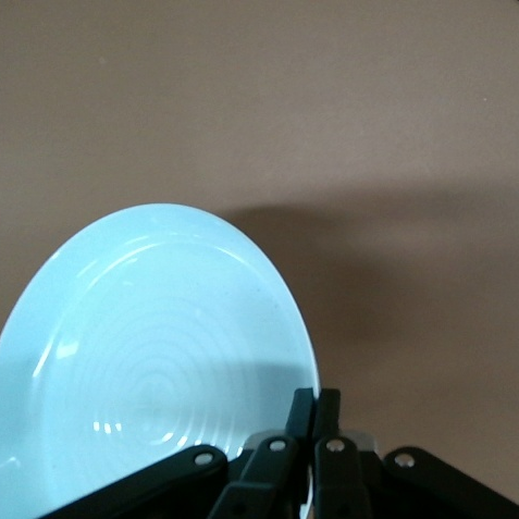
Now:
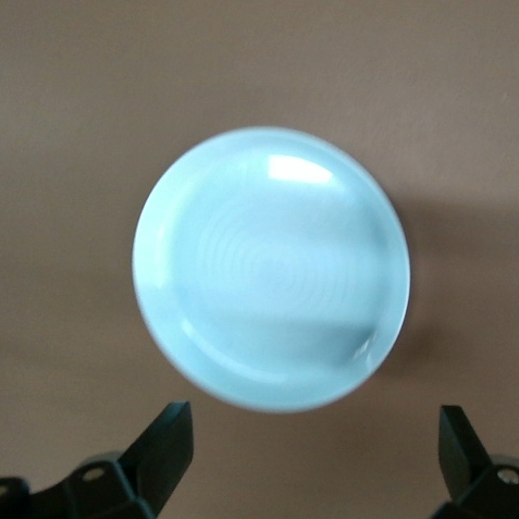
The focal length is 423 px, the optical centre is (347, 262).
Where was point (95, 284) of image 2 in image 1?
hidden
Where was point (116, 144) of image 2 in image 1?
[159, 198]
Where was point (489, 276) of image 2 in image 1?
[498, 248]
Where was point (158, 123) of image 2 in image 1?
[194, 173]
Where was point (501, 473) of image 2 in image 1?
on the gripper
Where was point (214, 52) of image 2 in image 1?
[235, 105]
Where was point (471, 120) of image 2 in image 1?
[461, 124]
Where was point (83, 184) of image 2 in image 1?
hidden
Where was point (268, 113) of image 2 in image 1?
[291, 148]
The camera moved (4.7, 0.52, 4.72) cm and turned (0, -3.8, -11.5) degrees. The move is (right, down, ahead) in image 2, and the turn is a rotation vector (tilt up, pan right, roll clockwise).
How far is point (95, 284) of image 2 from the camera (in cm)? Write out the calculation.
Match in image 1: hidden, so can't triangulate
Depth: about 30.9 cm
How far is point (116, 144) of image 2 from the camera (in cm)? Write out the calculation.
Match in image 1: (159, 198)
Lens distortion: small
Corrected for the turn = (159, 198) rotated by (0, 3.8, 11.5) degrees = (207, 167)
Parallax in x = 207 - 116 = 91 px
Pixels from centre = 207 - 347 = -140 px
Depth = (focal length * move right - pixels from centre * move ahead) / parallax = (423 * 4.7 - (-140) * 4.72) / 91 = (1988.1 - (-660.8)) / 91 = 2648.9 / 91 = 29.1 cm
